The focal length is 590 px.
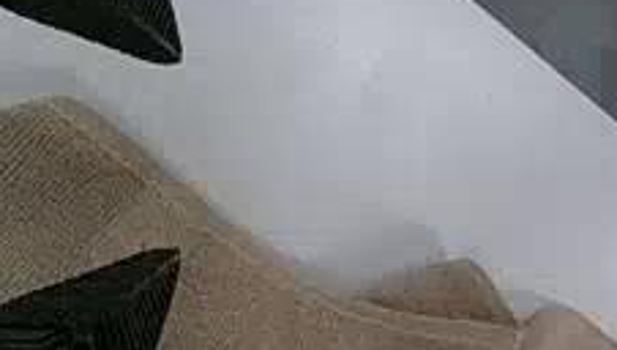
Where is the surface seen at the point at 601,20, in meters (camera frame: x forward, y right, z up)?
(1.816, 0.965, 0.509)

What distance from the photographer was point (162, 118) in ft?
0.885

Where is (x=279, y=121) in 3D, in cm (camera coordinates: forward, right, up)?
(29.7, -1.3, 2.6)

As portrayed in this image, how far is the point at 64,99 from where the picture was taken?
231mm

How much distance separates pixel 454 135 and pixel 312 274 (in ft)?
0.413

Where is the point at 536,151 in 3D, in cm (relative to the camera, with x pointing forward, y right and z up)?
(38.8, 15.6, 1.6)

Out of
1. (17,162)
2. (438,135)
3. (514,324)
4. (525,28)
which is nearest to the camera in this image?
(17,162)

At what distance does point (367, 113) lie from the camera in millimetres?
323

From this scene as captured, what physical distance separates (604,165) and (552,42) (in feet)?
4.583

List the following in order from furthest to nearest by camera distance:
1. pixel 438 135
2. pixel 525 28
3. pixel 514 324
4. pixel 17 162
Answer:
pixel 525 28 → pixel 438 135 → pixel 514 324 → pixel 17 162

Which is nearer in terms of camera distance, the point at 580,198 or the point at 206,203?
the point at 206,203

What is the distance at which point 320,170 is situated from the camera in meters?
0.306

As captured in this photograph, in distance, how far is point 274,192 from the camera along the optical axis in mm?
292

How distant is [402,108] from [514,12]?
1434 mm

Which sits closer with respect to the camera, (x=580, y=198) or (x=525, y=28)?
(x=580, y=198)

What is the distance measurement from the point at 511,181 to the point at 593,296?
114mm

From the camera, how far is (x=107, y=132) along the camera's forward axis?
0.776 ft

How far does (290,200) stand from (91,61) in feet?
0.353

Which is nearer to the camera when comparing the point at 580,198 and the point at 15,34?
the point at 15,34

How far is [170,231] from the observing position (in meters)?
0.243

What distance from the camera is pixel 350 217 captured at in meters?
0.312

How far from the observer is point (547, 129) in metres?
0.395

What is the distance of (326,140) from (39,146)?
13.5cm
